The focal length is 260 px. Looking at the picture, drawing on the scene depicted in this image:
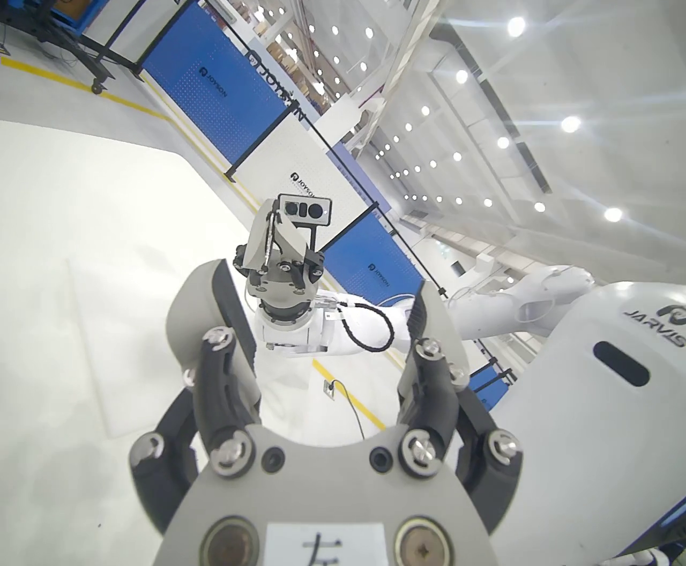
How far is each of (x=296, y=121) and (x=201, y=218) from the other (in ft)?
8.892

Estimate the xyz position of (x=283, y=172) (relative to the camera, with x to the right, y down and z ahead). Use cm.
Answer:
(-57.6, -127.2, 292.3)

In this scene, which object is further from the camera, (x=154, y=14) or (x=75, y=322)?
(x=154, y=14)

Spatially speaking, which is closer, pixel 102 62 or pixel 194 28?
pixel 102 62

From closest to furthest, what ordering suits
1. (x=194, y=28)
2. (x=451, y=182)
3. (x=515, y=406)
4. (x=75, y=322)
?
(x=75, y=322)
(x=515, y=406)
(x=194, y=28)
(x=451, y=182)

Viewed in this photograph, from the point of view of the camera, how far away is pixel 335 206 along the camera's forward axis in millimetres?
3069

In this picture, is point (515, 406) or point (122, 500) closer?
point (122, 500)

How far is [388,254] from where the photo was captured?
3.262 meters

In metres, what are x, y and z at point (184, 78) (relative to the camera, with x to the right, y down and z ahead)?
(-1.578, -2.156, 2.549)

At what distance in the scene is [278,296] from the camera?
27.7 centimetres

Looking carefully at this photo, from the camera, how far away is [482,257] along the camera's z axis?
19.652 ft

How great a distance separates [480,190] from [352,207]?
5.078 m

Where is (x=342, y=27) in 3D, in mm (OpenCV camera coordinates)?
(209, -6197, 5857)

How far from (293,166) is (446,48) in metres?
4.739

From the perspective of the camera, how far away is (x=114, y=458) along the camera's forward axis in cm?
19.8

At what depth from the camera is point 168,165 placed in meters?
0.567

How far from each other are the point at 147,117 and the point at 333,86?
616.1cm

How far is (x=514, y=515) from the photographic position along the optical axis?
0.287m

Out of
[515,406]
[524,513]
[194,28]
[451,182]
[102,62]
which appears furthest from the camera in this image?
[451,182]

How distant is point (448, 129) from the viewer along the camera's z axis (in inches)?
238.29

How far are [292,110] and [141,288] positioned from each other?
3010mm

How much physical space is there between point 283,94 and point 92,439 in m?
3.251

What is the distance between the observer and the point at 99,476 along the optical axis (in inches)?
7.20
